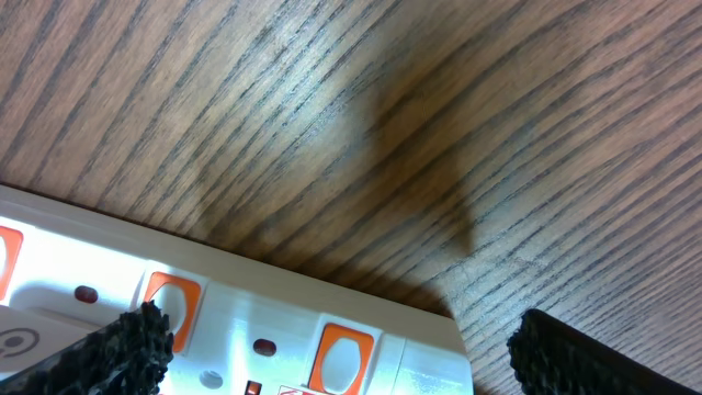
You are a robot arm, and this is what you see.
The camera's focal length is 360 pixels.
Input: is the point at (383,288) behind the point at (472,34) depth-wise
Output: Yes
Input: Is the point at (346,25) in excess of 18 centimetres from the lens?
Output: No
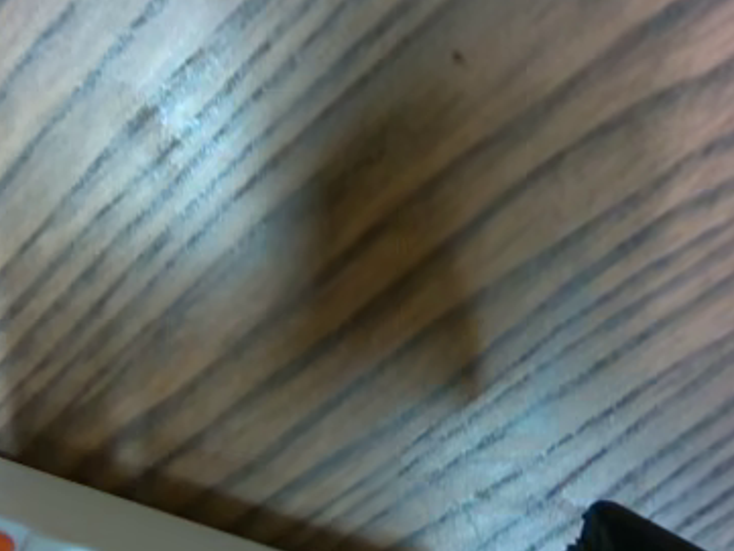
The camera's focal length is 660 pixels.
Input: Is the point at (165,55) in excess of 20 centimetres from the lens?
Output: No
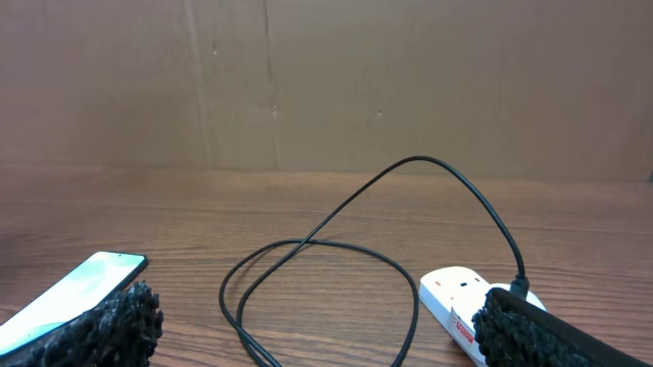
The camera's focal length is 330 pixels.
Input: Is the point at (217,251) in excess of 100 centimetres from the lens?
Output: No
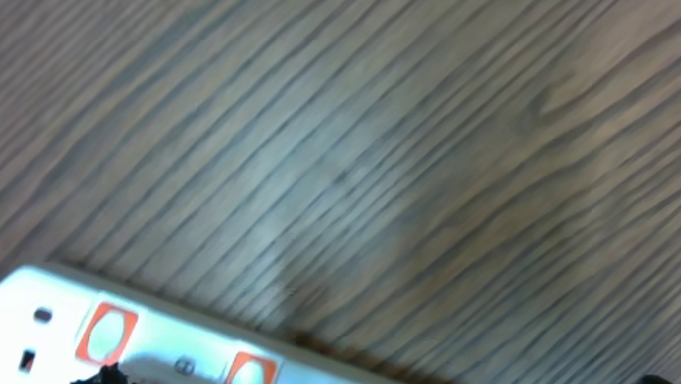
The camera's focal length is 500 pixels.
Input: Is the point at (367,48) in excess of 10 centimetres from the lens?
Output: Yes
